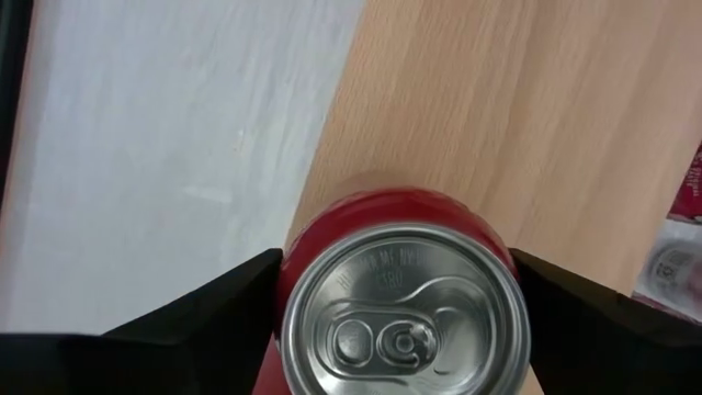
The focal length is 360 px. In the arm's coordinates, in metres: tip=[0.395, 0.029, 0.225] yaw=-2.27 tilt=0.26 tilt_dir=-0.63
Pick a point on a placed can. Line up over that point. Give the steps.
Placed can: pixel (403, 307)
Going straight down, the gripper lands at: (387, 262)
Offset right in the picture ≈ 0.001 m
Offset up in the picture ≈ -0.003 m
Picture right, in the arm's axes = (cos(yaw), sin(yaw)) = (cos(-2.27), sin(-2.27)) = (-0.644, -0.765)
Picture up, in the arm's axes = (-sin(yaw), cos(yaw)) = (0.765, -0.644)
Move = offset right · picture right + offset up · picture up = 0.001 · (-0.644, -0.765) + (-0.003) · (0.765, -0.644) = (-0.003, 0.001) m
New position = tip + move = (0.395, 0.029) + (-0.003, 0.001) = (0.392, 0.030) m
Length of the move = √((-0.003)² + 0.001²) = 0.003 m
Lined up before moving (within 0.02 m)? 0.003 < 0.02, so yes
